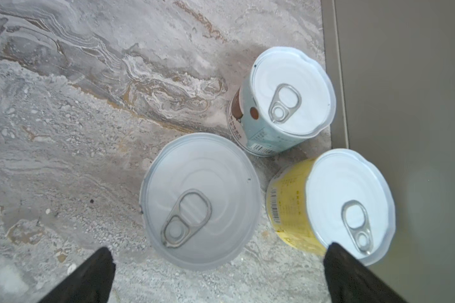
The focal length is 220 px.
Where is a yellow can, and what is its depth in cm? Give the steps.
Location: (328, 196)
Endpoints: (321, 254), (344, 149)
Apparent size = √((344 − 321)² + (254 − 149)²) = 107 px
Physical size ≈ 7.3 cm
Distance from the camera = focal length × physical size / apparent size = 220 × 7.3 / 107 = 15.0 cm
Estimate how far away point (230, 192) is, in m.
0.137
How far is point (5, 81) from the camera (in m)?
0.179
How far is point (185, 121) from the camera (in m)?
0.207
